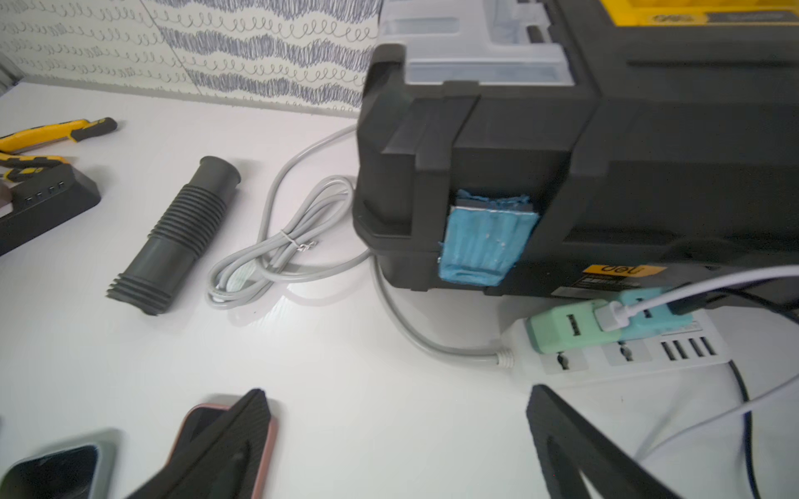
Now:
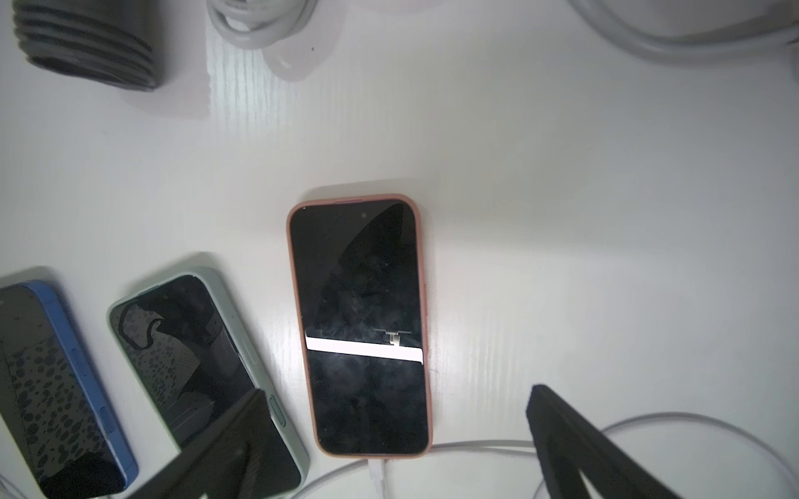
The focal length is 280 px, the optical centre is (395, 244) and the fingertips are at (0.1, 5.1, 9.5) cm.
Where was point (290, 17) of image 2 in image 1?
[246, 299]
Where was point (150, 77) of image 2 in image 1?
[160, 310]
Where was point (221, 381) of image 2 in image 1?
out of view
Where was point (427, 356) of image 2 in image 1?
out of view
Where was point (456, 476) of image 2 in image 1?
out of view
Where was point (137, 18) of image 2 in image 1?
[171, 286]
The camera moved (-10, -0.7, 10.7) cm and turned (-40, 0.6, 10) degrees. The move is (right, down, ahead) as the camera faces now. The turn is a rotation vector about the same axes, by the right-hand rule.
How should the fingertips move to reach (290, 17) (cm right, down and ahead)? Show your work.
In image 1: (246, 299)
Lens distortion: small, but non-square pixels can throw off triangulation
Depth ≈ 13.6 cm
Right of the camera ≈ -5.1 cm
Down from the camera ≈ -10.3 cm
From the fingertips = (right, down, depth) - fingertips = (-5.1, -10.3, 13.6) - (0.1, 5.1, 9.5) = (-5.2, -15.4, 4.1) cm
Between the fingers? no
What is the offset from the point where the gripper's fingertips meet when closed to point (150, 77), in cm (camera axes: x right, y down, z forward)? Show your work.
In image 1: (160, 310)
Lens distortion: small, but non-square pixels can throw off triangulation
Depth ≈ 14.3 cm
Right of the camera ≈ -12.6 cm
Down from the camera ≈ -8.0 cm
From the fingertips = (right, down, depth) - fingertips = (-12.6, -8.0, 14.3) - (0.1, 5.1, 9.5) = (-12.7, -13.1, 4.8) cm
Between the fingers? no
